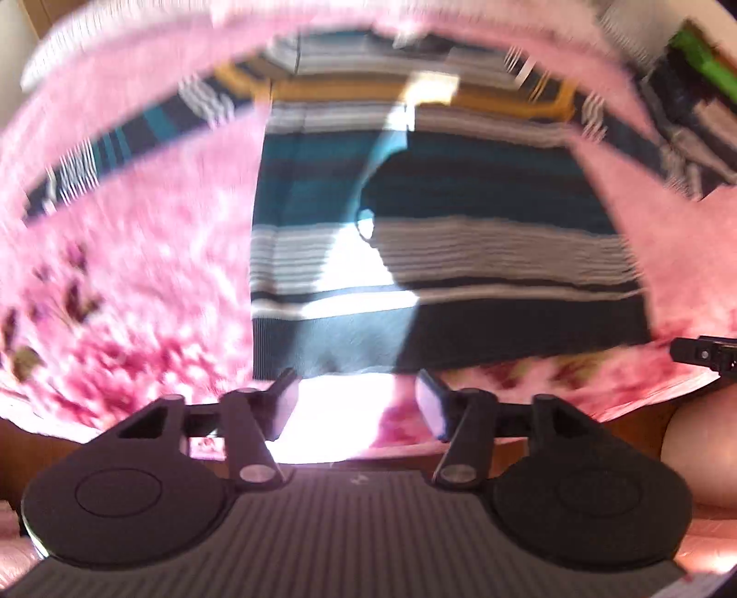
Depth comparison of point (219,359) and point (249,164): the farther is point (249,164).
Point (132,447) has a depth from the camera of 2.3 inches.
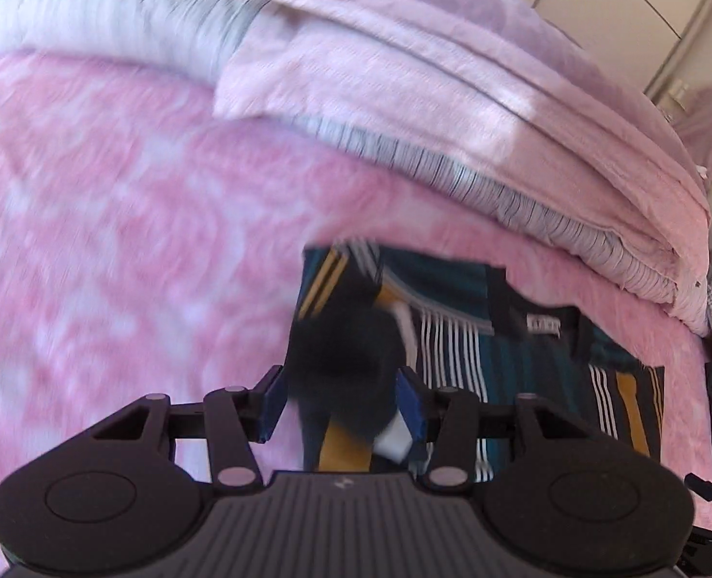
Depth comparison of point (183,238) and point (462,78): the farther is point (462,78).
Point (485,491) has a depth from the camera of 2.2 inches.
